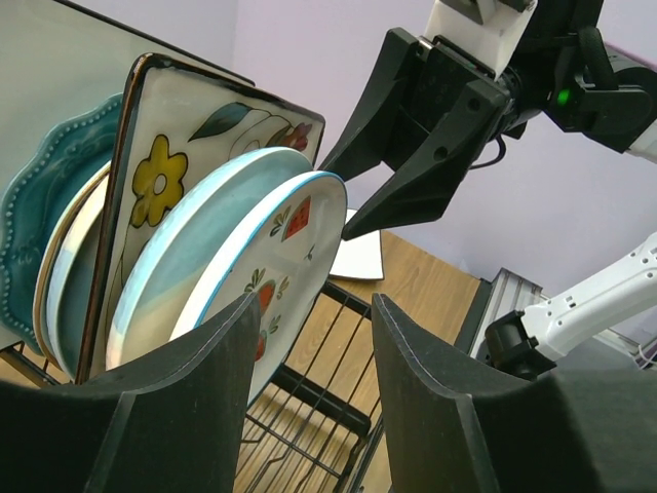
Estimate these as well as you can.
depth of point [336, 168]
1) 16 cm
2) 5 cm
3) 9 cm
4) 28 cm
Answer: 4) 28 cm
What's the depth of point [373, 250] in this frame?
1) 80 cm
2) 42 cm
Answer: 1) 80 cm
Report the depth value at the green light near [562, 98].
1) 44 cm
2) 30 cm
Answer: 2) 30 cm
